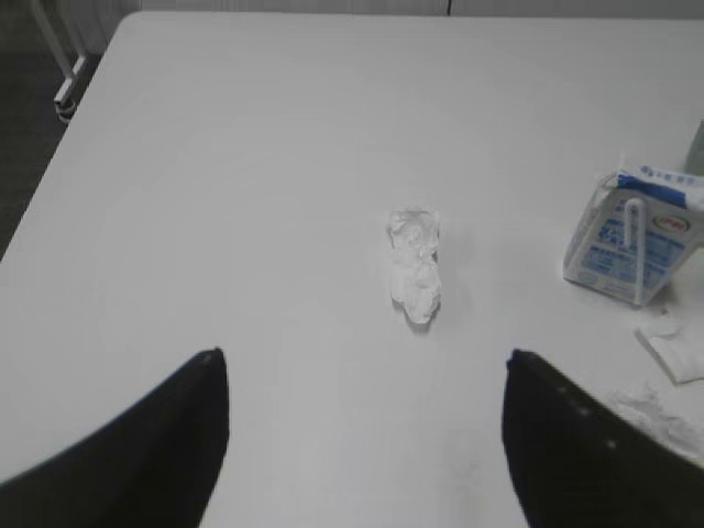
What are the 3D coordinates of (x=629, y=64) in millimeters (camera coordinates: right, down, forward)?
(304, -204, 603)

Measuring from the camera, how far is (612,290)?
1.364ft

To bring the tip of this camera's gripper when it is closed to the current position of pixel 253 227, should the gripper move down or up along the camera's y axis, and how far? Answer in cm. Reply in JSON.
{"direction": "up", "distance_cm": 5.1}

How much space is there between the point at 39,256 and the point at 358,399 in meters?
0.28

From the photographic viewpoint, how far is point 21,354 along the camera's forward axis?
0.39 m

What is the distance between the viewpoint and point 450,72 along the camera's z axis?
59.1 cm

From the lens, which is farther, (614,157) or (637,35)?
(637,35)

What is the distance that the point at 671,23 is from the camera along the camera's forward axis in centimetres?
65.3

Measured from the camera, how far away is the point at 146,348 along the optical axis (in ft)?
1.29

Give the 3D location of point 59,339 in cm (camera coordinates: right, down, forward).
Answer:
(-21.5, 6.6, 39.6)

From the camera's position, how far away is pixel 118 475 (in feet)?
0.24

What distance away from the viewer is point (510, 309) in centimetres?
41.6

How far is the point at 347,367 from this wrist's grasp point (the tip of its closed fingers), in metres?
0.27

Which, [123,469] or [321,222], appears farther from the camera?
[321,222]

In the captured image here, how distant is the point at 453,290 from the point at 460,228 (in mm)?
64

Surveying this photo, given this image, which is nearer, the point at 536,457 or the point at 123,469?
the point at 123,469

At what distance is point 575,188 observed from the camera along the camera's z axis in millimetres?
492

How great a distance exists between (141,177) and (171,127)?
69 millimetres

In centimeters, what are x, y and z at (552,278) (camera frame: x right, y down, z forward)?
(15.8, 2.4, 43.4)

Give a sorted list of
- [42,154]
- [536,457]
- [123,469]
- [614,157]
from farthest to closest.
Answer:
[42,154] > [614,157] > [536,457] > [123,469]

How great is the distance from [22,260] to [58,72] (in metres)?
1.44

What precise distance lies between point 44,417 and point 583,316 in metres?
0.39

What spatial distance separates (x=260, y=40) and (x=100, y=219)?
286 mm

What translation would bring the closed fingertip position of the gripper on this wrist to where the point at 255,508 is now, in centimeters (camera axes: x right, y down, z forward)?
(-6.3, 12.6, 21.1)

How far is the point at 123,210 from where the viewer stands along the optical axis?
469mm

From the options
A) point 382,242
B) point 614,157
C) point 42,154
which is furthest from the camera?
point 42,154

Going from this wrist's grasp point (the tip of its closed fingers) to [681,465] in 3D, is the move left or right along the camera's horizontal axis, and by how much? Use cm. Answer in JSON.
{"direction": "right", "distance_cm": 4.3}
